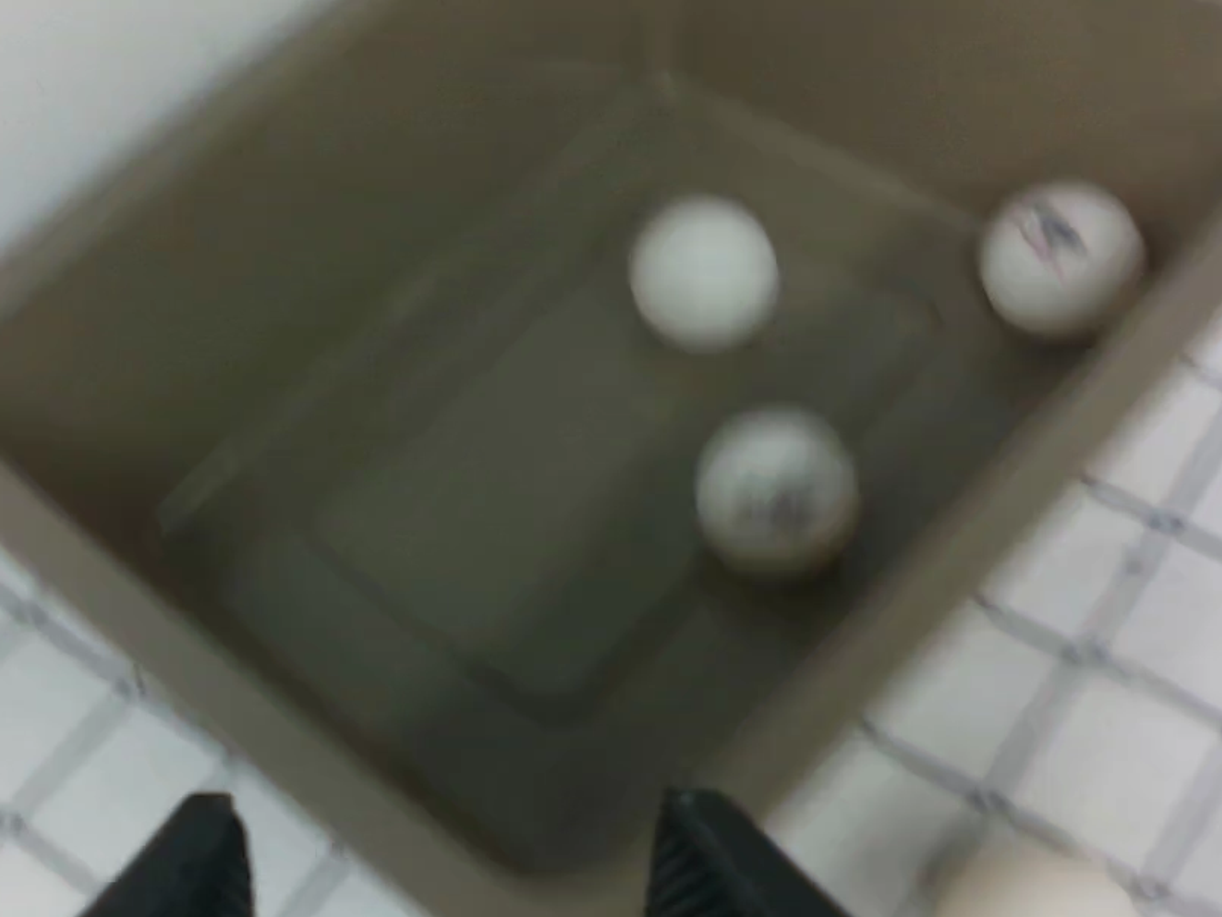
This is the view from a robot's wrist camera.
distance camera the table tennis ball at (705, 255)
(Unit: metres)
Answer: about 0.380 m
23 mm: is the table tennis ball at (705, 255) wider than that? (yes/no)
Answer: yes
